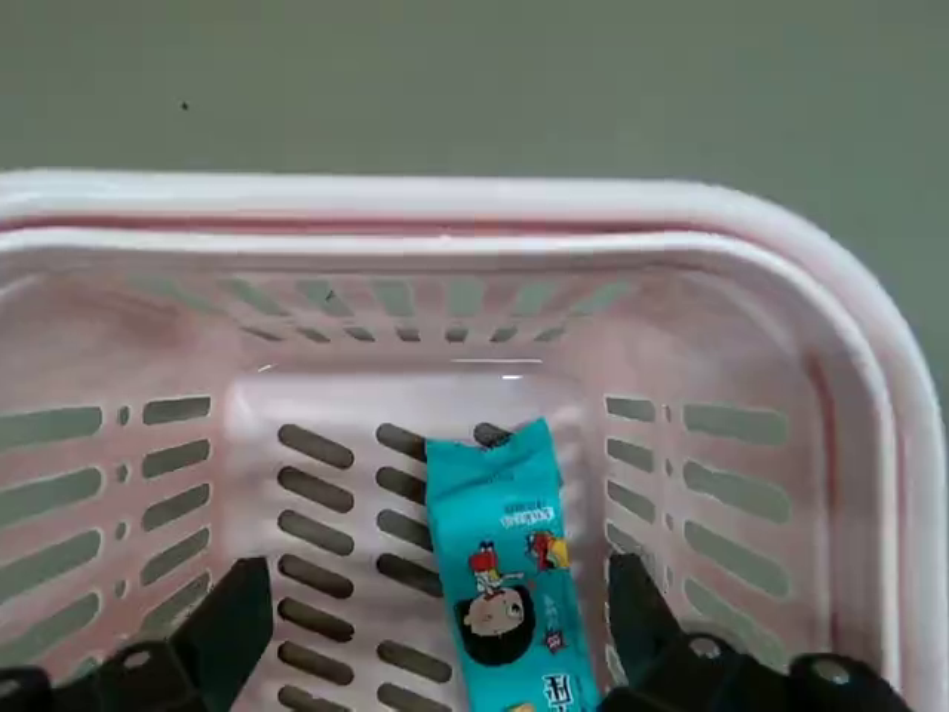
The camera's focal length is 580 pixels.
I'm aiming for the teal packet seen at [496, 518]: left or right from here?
Right.
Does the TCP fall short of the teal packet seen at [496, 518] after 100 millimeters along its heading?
No.
